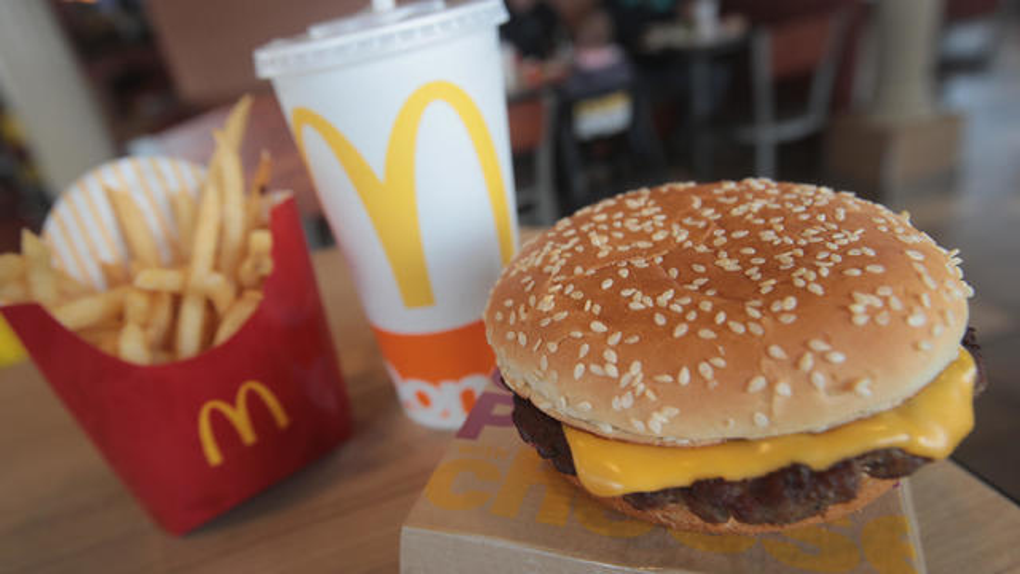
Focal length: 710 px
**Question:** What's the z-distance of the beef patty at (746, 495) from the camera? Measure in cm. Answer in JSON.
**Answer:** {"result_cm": 14.8}

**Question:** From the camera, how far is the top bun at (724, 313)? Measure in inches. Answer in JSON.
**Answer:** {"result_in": 5.9}

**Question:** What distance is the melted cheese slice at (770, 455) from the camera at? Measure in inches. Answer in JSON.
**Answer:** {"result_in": 5.7}

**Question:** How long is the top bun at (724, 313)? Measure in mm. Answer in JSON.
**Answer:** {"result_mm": 105}

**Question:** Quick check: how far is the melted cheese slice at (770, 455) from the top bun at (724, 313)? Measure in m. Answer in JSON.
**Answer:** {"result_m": 0.031}

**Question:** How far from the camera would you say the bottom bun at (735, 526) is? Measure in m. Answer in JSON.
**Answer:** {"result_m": 0.159}

